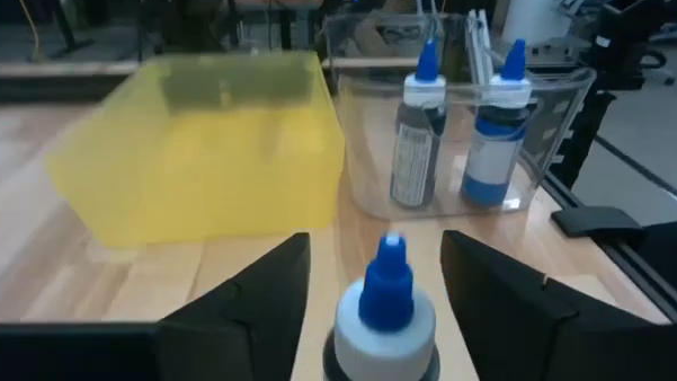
What's the lateral misalignment of the yellow bin at pixel (221, 144) relative to the jaws? Answer in a sentence. The side-to-side move that centers the gripper on the yellow bin at pixel (221, 144) is 143mm to the left.
In the wrist camera's image, what's the vertical gap between the blue-capped bottle at pixel (381, 348) and the gripper's pointing direction? Answer in a sentence. In the wrist camera image, the vertical offset of the blue-capped bottle at pixel (381, 348) from the gripper's pointing line is 12mm down.
The cap at pixel (385, 298): nearer than 10mm to the end effector's fingertips? no
find the forward offset of the yellow bin at pixel (221, 144) from the fingertips along the gripper's pointing direction
Answer in a sentence. Measured along the approach axis, the fingertips are short of the yellow bin at pixel (221, 144) by 275mm.
